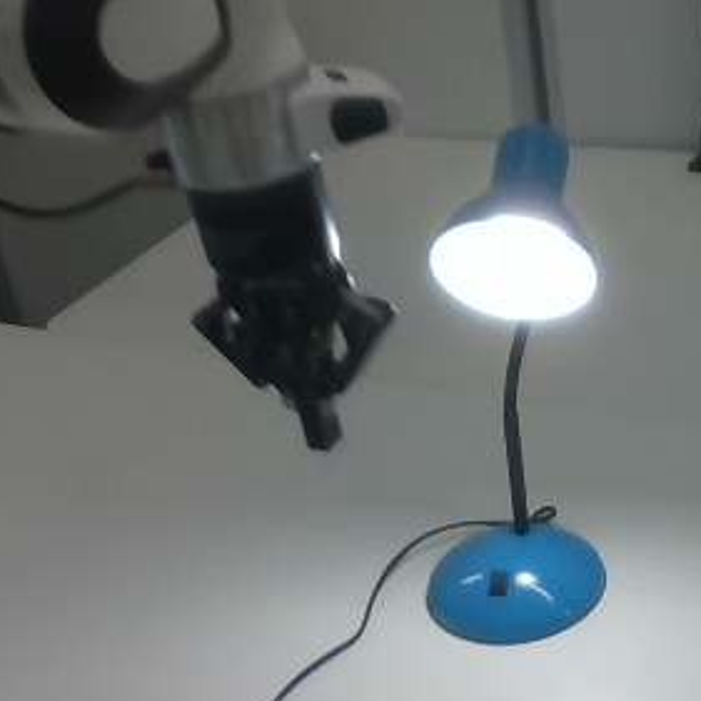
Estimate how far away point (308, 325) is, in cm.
86.6
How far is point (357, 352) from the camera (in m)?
0.86
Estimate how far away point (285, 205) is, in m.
0.81
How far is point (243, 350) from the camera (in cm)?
89.9
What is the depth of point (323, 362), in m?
0.90
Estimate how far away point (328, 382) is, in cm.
88.2
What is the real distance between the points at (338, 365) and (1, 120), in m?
0.23
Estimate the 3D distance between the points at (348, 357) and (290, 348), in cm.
3.5
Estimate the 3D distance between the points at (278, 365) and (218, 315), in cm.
4.9
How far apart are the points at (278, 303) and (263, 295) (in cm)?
1.0
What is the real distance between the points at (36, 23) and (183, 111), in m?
0.12
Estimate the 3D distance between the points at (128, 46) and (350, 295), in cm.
20.8
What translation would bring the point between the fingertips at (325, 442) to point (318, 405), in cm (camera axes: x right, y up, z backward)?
-0.2, 2.2, 2.4
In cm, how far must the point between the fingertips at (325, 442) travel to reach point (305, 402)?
3.6
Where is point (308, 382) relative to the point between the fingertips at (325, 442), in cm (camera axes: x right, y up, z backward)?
-0.6, 3.4, 3.8
